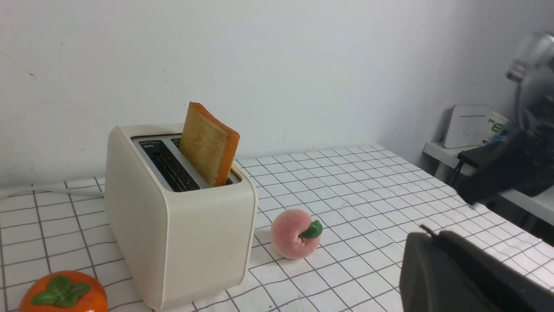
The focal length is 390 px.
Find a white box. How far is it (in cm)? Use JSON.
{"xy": [465, 125], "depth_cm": 132.0}
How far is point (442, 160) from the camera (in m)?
1.275
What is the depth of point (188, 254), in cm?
43.3
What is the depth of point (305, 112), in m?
0.935
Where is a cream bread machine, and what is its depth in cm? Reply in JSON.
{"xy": [181, 234], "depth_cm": 41.7}
